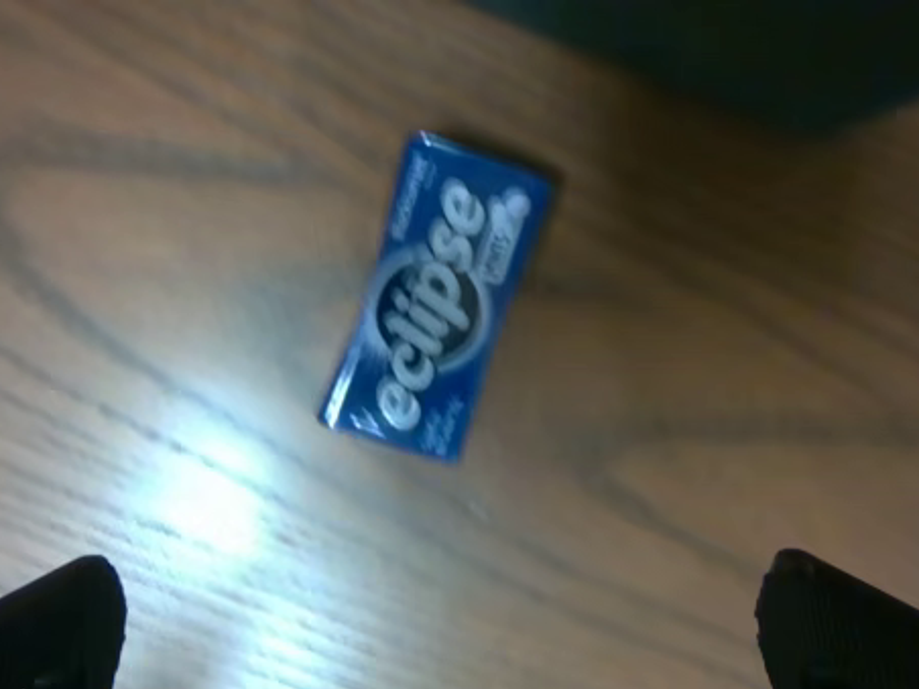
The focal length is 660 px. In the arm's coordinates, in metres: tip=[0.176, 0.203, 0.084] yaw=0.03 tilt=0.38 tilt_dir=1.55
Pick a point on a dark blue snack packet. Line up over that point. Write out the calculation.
Dark blue snack packet: pixel (470, 202)
Going straight down, the gripper lands at: (429, 466)
Offset right in the picture ≈ 0.009 m
Offset up in the picture ≈ 0.072 m
Picture right, in the arm's axes = (cos(yaw), sin(yaw)) = (cos(0.03), sin(0.03)) = (1.000, 0.030)
Picture up, in the arm's axes = (-sin(yaw), cos(yaw)) = (-0.030, 1.000)
Move = offset right × picture right + offset up × picture up = 0.009 × (1.000, 0.030) + 0.072 × (-0.030, 1.000) = (0.007, 0.072) m
New position = tip + move = (0.176, 0.203) + (0.007, 0.072) = (0.183, 0.275) m
Length of the move = √(0.007² + 0.072²) = 0.072 m
Lined up before moving (within 0.02 m)? 0.072 ≥ 0.02, so no
